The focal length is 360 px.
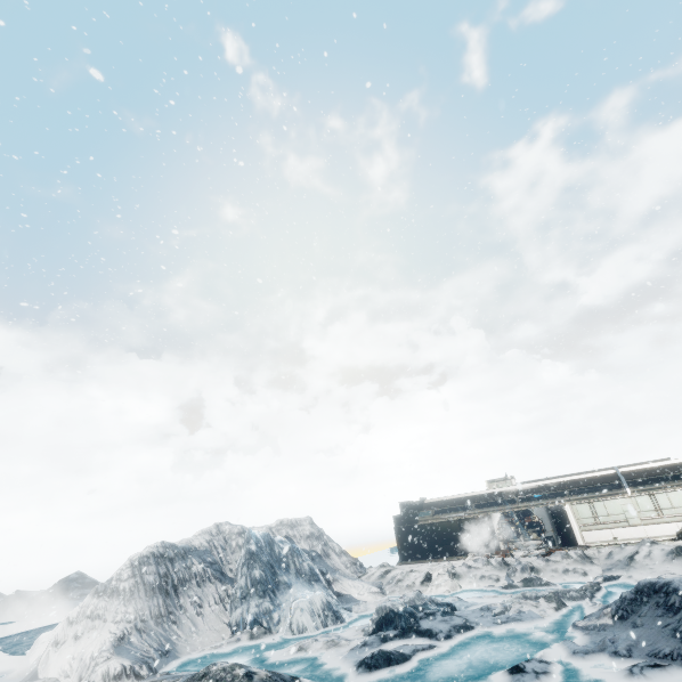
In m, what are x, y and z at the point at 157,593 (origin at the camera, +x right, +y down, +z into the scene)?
(-10.17, 14.29, 19.98)

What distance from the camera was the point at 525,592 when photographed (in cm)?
1784

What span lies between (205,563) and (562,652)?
826 inches

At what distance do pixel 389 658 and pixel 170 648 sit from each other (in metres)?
11.7

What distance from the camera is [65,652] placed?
16866 millimetres

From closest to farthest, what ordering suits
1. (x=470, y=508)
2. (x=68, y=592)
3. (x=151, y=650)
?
(x=151, y=650)
(x=470, y=508)
(x=68, y=592)

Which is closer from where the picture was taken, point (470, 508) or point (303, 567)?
point (303, 567)

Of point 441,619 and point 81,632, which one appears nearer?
point 441,619

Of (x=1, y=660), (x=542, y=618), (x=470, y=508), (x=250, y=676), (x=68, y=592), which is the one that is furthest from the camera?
(x=68, y=592)

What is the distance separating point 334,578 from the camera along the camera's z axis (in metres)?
25.5

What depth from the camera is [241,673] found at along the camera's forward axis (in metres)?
12.1

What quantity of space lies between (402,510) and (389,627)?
19.8 m

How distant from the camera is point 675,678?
9.46 meters

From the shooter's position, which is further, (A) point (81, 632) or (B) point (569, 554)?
(B) point (569, 554)

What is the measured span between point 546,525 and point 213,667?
24.1m

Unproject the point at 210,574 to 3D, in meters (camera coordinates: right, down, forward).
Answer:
(-8.39, 15.28, 23.14)

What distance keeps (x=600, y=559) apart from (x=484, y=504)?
12.9 metres

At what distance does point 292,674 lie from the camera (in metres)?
13.7

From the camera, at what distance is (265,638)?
59.9ft

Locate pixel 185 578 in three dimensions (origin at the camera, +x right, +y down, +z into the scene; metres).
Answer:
(-9.49, 14.78, 21.94)

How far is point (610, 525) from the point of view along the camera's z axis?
24786 mm

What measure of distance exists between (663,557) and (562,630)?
1105 centimetres

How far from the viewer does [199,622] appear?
20.0m
